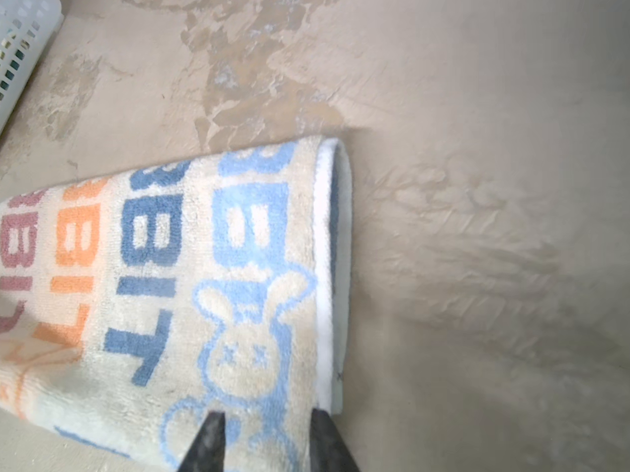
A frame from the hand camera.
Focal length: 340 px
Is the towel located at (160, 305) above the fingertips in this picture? Yep.
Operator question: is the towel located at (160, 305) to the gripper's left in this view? Yep.
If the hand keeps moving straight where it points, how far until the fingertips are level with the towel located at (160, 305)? 0.073 m.
